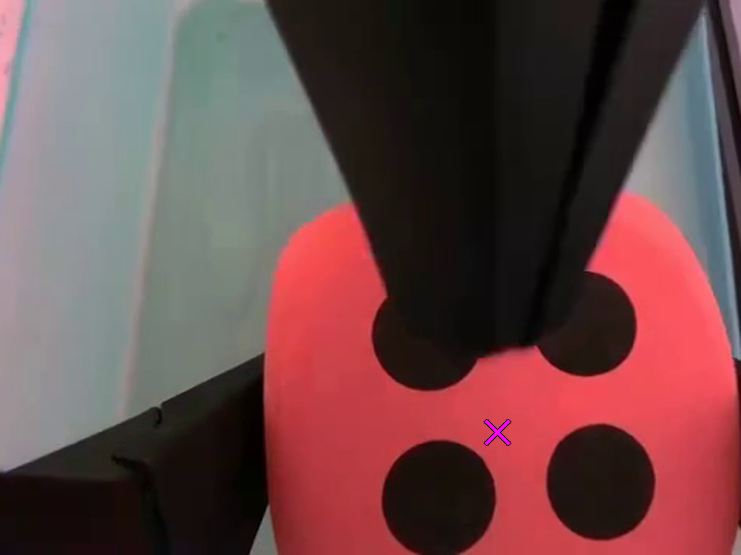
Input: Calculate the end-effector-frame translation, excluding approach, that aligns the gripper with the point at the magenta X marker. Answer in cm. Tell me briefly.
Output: 0.0 centimeters to the right and 0.1 centimeters down, roughly.
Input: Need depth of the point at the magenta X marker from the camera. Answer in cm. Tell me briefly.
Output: Roughly 8.9 centimeters.
